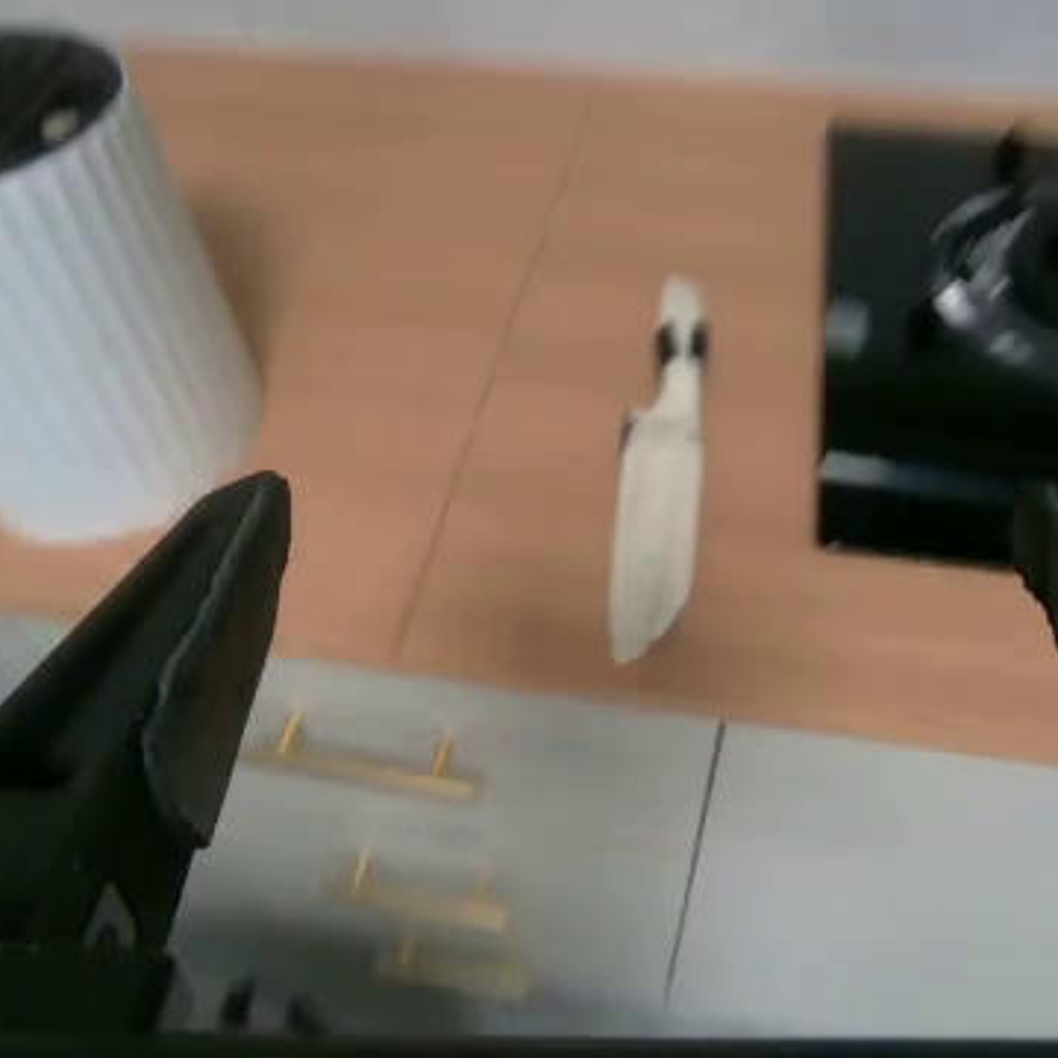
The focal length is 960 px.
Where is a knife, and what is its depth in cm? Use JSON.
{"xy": [659, 489], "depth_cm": 51.5}
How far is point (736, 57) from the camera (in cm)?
80.5
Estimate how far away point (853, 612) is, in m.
0.483
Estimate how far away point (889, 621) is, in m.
0.480
